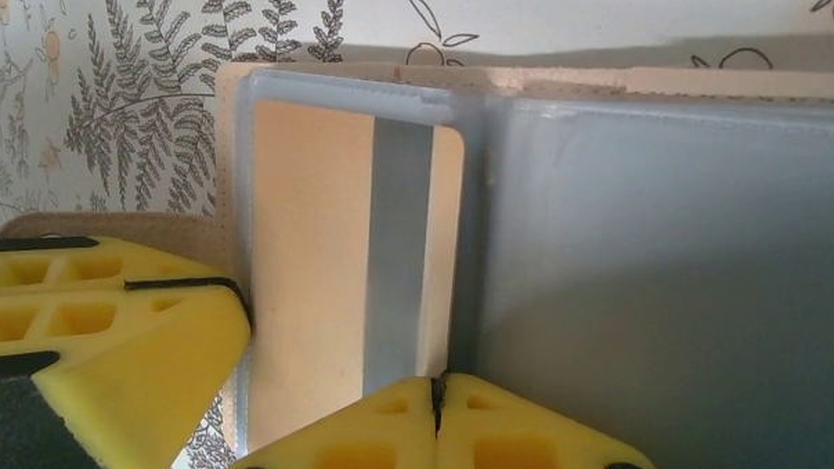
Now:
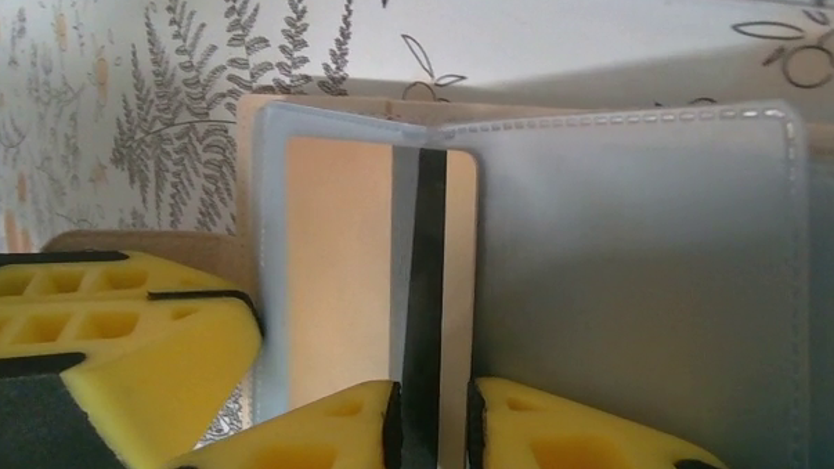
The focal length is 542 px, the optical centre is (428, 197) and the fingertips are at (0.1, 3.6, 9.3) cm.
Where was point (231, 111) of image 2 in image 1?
[207, 83]
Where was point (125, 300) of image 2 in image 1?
[99, 291]
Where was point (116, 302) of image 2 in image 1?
[89, 293]
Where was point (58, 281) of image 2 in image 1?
[20, 271]
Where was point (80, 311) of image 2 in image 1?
[49, 305]
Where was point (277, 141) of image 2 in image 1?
[263, 113]
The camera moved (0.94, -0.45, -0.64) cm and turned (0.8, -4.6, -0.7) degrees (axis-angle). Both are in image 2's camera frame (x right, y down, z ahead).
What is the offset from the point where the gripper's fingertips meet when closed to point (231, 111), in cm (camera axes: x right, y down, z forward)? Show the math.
Same point in image 1: (207, 83)
Lens distortion: small
With the camera's turn undone = (207, 83) rotated by (-0.8, 4.6, 0.7) degrees = (258, 92)
Parallax in x = 258 - 231 = 27 px
Pixels from centre = 258 - 428 = -170 px
Depth = (focal length · move right - pixels from centre · move ahead) / parallax = (542 · 0.94 - (-170) · (-0.64)) / 27 = (509.48 - 108.8) / 27 = 400.68 / 27 = 14.8 cm
Right of the camera = (x - centre x) · depth / focal length = (231 - 428) · 14.8 / 542 = -5.4 cm
Down from the camera = (y - centre y) · depth / focal length = (111 - 197) · 14.8 / 542 = -2.3 cm
Offset = (right, down, depth) - fingertips = (-5.4, -2.3, 14.8) - (0.1, 3.6, 9.3) = (-5.5, -5.9, 5.5) cm
Is that point where the fingertips would close? no
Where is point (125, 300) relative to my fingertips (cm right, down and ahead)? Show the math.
Same point in image 1: (99, 291)
Lens distortion: small
With the camera's turn undone = (99, 291) rotated by (-0.8, 4.6, 0.7) degrees = (154, 291)
Parallax in x = 154 - 125 = 29 px
Pixels from centre = 154 - 428 = -274 px
Depth = (focal length · move right - pixels from centre · move ahead) / parallax = (542 · 0.94 - (-274) · (-0.64)) / 29 = (509.48 - 175.36) / 29 = 334.12 / 29 = 11.5 cm
Right of the camera = (x - centre x) · depth / focal length = (125 - 428) · 11.5 / 542 = -6.4 cm
Down from the camera = (y - centre y) · depth / focal length = (300 - 197) · 11.5 / 542 = 2.2 cm
Offset = (right, down, depth) - fingertips = (-6.4, 2.2, 11.5) - (0.1, 3.6, 9.3) = (-6.5, -1.4, 2.2) cm
Is that point where the fingertips would close? no
